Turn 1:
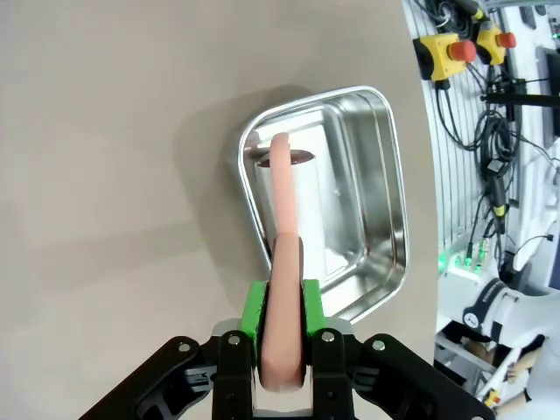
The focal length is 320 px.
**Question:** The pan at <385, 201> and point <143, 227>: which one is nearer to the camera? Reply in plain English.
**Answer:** Point <143, 227>.

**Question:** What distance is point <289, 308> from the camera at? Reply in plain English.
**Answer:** Depth: 12.5 cm.

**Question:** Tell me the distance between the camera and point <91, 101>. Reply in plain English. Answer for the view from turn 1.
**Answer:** Somewhere near 18.1 cm.

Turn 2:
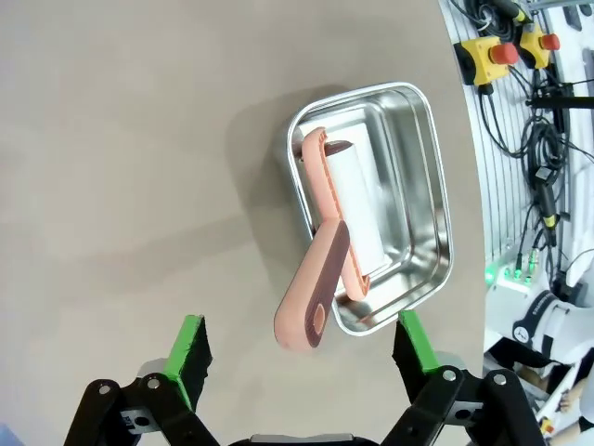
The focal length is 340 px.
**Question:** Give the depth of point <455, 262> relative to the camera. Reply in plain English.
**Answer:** The camera is 37.2 cm from point <455, 262>.

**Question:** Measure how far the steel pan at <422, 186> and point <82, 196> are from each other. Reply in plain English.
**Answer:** It's about 27.9 cm.

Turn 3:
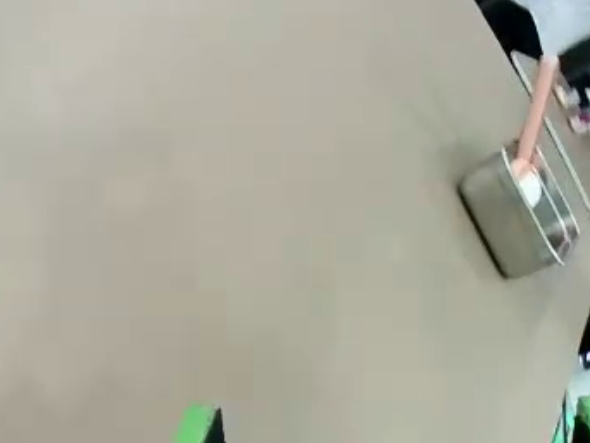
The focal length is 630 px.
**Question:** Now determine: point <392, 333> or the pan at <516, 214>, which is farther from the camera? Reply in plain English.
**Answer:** The pan at <516, 214> is further away.

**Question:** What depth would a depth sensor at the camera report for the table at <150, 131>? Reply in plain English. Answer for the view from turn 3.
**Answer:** Roughly 28.5 cm.

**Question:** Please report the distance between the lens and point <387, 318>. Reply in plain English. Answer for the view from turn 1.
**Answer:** 37.1 cm.

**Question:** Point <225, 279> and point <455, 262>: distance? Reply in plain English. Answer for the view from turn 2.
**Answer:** The distance is about 26.9 cm.

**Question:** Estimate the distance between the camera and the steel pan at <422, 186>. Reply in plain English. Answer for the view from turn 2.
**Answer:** 28.3 cm.

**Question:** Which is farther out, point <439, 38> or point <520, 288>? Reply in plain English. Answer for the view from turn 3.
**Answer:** Point <439, 38> is further away.

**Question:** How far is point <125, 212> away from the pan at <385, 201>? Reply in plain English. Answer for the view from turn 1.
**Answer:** Straight line: 21.0 cm.

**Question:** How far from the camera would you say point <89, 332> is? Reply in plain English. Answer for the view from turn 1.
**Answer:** I'd estimate 21.4 cm.

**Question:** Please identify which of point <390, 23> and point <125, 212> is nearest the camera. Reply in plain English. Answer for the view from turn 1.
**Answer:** Point <125, 212> is the nearer one.

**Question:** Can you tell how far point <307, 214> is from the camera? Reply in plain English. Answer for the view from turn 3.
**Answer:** I'd estimate 35.7 cm.

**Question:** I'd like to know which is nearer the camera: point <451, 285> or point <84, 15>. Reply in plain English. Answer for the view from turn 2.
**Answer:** Point <84, 15> is closer.

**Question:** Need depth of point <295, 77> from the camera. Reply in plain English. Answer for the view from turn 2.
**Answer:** It's about 25.5 cm away.

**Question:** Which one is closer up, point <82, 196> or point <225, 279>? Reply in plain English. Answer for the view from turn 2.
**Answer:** Point <82, 196> is closer to the camera.

